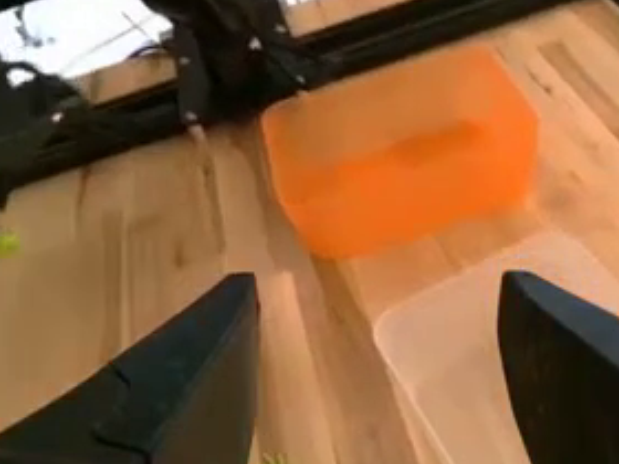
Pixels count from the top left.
depth at the point at (345, 129): 592 mm.
the point at (67, 405) depth estimate: 67 mm.
real distance the point at (441, 438) to the point at (67, 405): 370 mm.
camera-to-point at (12, 89) distance: 492 mm.
measured depth of the point at (396, 120): 594 mm.
